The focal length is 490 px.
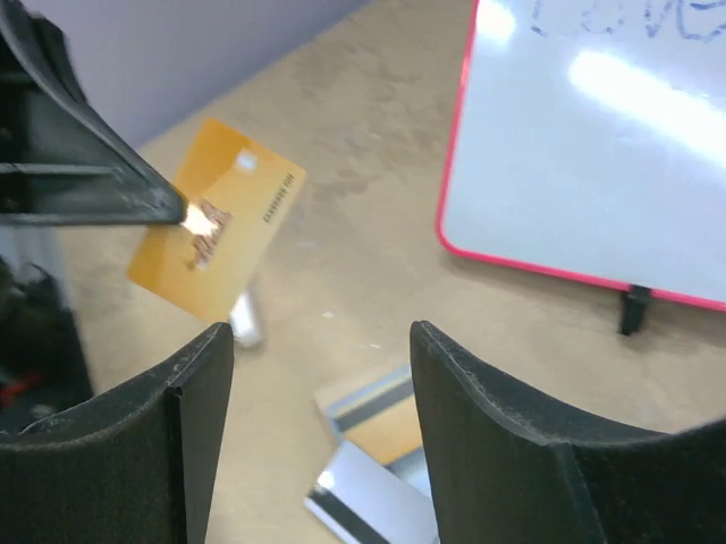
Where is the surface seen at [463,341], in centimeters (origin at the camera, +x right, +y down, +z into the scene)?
(7.8, 5.5, 39.2)

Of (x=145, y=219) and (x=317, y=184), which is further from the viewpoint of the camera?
(x=317, y=184)

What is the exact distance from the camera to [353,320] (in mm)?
426

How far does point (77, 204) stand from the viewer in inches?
8.44

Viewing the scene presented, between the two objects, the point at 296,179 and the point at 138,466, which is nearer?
the point at 138,466

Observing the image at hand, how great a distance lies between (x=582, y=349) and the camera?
1.202ft

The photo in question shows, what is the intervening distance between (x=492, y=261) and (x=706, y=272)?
0.138m

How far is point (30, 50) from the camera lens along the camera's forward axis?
0.203 meters

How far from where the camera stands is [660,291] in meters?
0.345

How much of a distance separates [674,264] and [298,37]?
609mm

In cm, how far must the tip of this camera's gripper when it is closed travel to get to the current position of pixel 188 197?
11.7

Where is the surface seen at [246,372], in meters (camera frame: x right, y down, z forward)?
(-0.102, 0.087, 0.422)

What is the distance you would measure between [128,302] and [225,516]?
0.258 meters

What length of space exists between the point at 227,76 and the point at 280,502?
0.600m

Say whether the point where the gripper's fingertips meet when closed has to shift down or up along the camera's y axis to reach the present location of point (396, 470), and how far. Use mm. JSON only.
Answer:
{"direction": "down", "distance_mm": 119}

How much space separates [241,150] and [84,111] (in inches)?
2.86

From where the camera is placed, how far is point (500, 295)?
40.6cm

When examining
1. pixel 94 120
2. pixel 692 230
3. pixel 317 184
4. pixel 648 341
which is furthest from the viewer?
pixel 317 184

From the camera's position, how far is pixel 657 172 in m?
0.343

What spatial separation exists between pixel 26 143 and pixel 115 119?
520mm

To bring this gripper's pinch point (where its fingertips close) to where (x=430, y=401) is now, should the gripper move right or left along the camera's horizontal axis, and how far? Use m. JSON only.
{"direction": "right", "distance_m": 0.029}

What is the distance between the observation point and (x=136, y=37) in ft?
2.026

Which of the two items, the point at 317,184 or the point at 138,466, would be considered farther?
the point at 317,184

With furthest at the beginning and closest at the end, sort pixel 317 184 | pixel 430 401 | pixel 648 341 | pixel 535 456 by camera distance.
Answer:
pixel 317 184, pixel 648 341, pixel 430 401, pixel 535 456

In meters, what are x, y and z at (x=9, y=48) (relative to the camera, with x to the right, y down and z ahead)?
(-0.153, -0.097, 0.202)

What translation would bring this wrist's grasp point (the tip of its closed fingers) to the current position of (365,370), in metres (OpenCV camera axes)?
(0.015, 0.061, 0.247)

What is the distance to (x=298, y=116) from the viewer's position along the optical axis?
610 millimetres
